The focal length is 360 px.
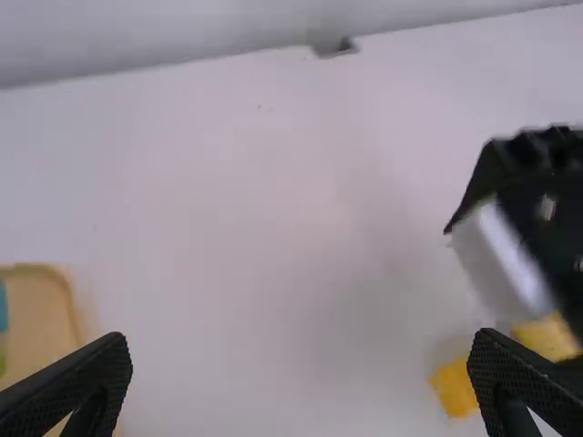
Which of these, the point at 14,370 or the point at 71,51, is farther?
the point at 71,51

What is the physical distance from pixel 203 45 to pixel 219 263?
0.905 feet

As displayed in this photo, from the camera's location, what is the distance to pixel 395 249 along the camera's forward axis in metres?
0.322

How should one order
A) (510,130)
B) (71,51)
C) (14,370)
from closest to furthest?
(14,370), (71,51), (510,130)

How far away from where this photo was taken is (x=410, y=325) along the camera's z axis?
0.288m

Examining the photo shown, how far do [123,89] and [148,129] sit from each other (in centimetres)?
6.1

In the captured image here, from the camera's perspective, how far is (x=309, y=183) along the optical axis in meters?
0.341

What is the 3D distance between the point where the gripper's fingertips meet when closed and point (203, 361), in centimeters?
17.7

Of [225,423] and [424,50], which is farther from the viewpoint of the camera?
[424,50]

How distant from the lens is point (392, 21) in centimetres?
52.1

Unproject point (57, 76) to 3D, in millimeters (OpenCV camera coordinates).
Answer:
(-249, -150, 362)

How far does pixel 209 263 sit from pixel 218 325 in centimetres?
5.0

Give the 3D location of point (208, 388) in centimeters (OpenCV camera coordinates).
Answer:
(-6.2, 11.2, 23.9)

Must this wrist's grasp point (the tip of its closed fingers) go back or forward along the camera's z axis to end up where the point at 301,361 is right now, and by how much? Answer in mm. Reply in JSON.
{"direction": "forward", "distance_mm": 164}

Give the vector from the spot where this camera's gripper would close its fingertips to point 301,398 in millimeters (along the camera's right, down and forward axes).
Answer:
(1, 88, 152)

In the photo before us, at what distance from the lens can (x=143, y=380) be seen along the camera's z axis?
9.22 inches

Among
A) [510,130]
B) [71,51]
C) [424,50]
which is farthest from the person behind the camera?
[424,50]

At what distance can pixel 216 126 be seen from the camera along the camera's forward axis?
0.357m

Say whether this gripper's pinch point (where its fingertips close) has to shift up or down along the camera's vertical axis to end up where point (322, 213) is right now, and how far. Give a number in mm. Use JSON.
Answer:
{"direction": "up", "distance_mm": 42}

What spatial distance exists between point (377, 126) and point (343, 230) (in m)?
0.149

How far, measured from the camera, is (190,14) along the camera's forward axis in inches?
14.83

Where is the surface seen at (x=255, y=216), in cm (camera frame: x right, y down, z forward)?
(-3.8, -0.5, 31.2)

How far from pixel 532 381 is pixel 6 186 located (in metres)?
0.359

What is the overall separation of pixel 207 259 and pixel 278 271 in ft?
0.190

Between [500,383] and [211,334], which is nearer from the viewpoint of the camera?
[500,383]

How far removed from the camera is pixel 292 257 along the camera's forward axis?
0.299 metres

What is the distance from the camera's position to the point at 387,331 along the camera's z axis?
282mm
